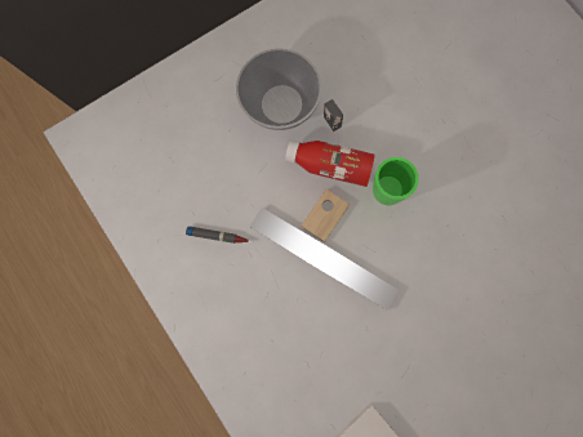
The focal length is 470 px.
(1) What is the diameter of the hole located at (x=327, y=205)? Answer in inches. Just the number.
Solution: 0.6
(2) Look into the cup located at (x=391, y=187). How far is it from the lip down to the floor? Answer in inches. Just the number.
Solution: 2.7
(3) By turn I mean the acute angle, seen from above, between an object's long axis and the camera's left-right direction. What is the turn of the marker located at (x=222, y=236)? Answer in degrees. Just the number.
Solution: 10
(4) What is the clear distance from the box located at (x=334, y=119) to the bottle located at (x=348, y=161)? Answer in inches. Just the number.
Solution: 1.0
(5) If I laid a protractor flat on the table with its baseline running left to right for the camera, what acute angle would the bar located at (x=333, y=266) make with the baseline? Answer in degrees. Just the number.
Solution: 32
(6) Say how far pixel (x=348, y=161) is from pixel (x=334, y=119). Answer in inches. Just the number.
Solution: 2.4
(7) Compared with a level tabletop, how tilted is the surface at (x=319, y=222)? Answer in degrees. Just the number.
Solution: 0
